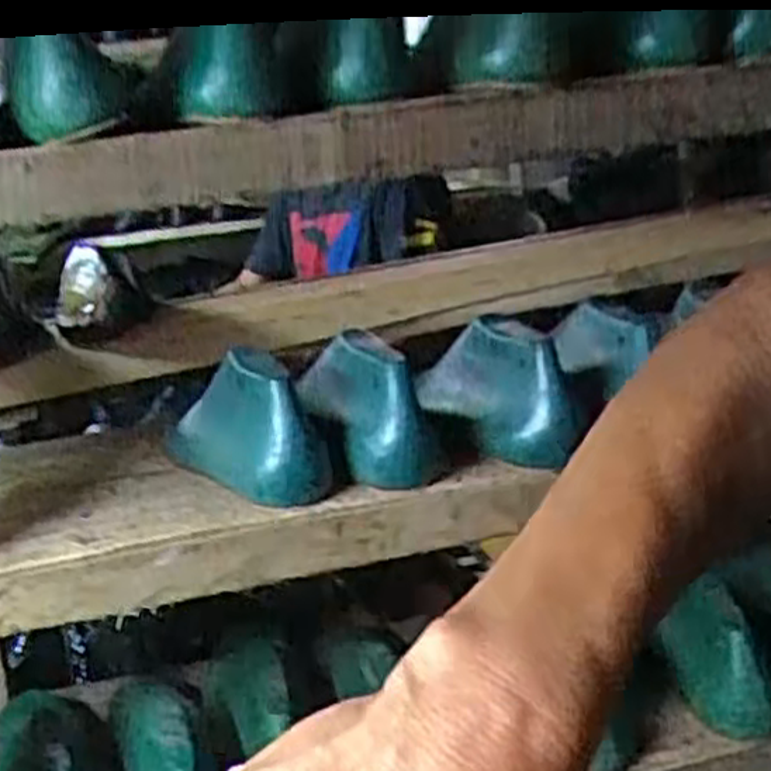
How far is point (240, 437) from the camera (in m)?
0.714
